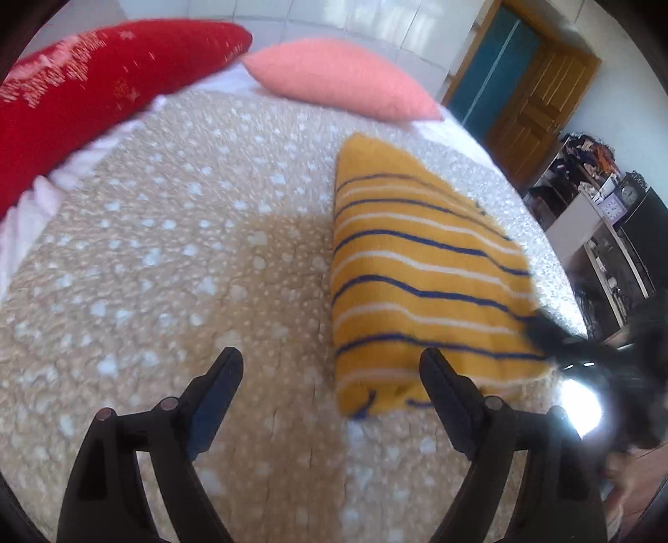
**Question:** Please report the distance between the lens and the beige spotted bedspread located at x=188, y=259. In meters, please. Just the number.
**Answer:** 0.184

**Question:** The pink pillow located at x=342, y=77 and the yellow garment located at x=422, y=267: which is further from the camera?
**Answer:** pink pillow

**Question:** nearer the camera? the spot at pixel x=471, y=180 or the spot at pixel x=254, y=337
**Answer:** spot at pixel x=254, y=337

**Question:** Depth of the spot at pixel x=303, y=158 from the viewer in meters? Just the number.
**Answer:** 0.305

**Question:** Estimate the true distance between the beige spotted bedspread located at x=188, y=259 and the spot at pixel x=258, y=298. In meters, please. Just the number.
**Answer:** 0.068

**Question:** Nearer to camera: the spot at pixel x=258, y=298, or the spot at pixel x=327, y=422?
**Answer:** spot at pixel x=327, y=422

